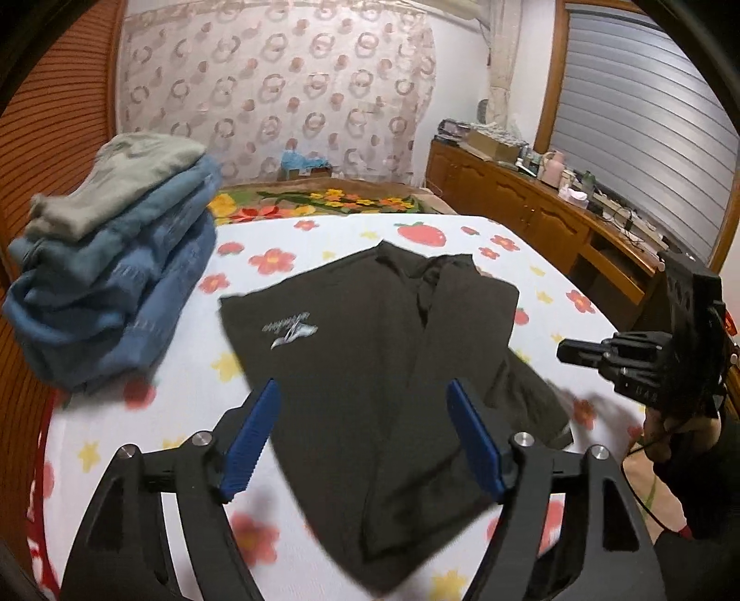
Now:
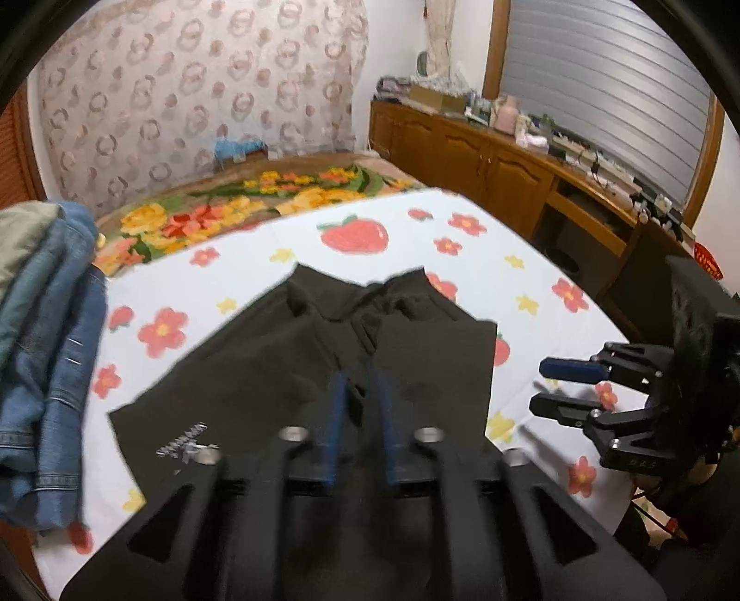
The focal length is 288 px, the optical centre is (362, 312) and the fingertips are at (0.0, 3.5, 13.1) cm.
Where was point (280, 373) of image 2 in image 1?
[373, 292]
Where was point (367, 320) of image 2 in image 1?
[433, 274]
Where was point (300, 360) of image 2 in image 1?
[387, 288]
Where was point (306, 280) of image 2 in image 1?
[392, 247]
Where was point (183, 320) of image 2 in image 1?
[291, 257]
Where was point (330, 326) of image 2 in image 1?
[407, 278]
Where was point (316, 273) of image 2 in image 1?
[396, 247]
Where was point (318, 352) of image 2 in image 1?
[399, 286]
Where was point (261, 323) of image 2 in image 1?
[356, 267]
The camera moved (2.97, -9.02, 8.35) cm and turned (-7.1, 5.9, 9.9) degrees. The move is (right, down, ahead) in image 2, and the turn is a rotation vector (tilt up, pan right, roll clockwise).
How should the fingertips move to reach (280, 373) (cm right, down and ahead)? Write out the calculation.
Same point in image 1: (373, 292)
Lens distortion: small
Corrected for the turn = (373, 292) rotated by (7.1, -5.9, -9.9) degrees = (337, 257)
Parallax in y = 257 − 373 = -116 px
Pixels from centre = 257 − 312 = -55 px
Depth = (focal length × move down − pixels from centre × move ahead) / parallax = (288 × (-9.02) − (-55) × 8.35) / (-116) = (-2597.76 − (-459.25)) / (-116) = -2138.51 / (-116) = 18.4 cm
Right of the camera ≈ -5.5 cm
Down from the camera ≈ 4.1 cm
Offset = (right, down, depth) − fingertips = (-5.5, 4.1, 18.4) − (0.0, 3.5, 13.1) = (-5.5, 0.6, 5.3) cm
Between the fingers? no
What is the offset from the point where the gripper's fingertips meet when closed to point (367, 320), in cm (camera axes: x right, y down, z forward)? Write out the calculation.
Same point in image 1: (433, 274)
Lens distortion: small
Corrected for the turn = (433, 274) rotated by (7.1, -5.9, -9.9) degrees = (393, 229)
Parallax in y = 229 − 320 = -91 px
Pixels from centre = 229 − 312 = -83 px
Depth = (focal length × move down − pixels from centre × move ahead) / parallax = (288 × (-9.02) − (-83) × 8.35) / (-91) = (-2597.76 − (-693.05)) / (-91) = -1904.71 / (-91) = 20.9 cm
Right of the camera = (x − centre x) × depth / focal length = (367 − 362) × 20.9 / 288 = 0.4 cm
Down from the camera = (y − centre y) × depth / focal length = (320 − 312) × 20.9 / 288 = 0.6 cm
Offset = (right, down, depth) − fingertips = (0.4, 0.6, 20.9) − (0.0, 3.5, 13.1) = (0.4, -2.9, 7.8) cm
Between the fingers? no
